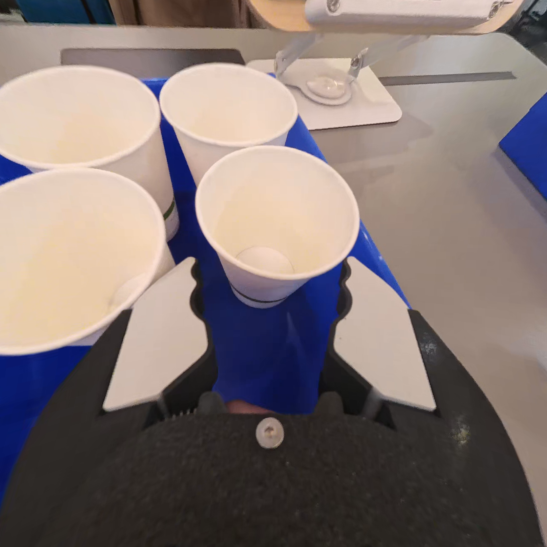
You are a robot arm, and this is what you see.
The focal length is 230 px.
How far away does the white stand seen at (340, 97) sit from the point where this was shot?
0.352m

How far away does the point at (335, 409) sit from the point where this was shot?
0.056m

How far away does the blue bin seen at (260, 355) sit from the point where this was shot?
0.198m

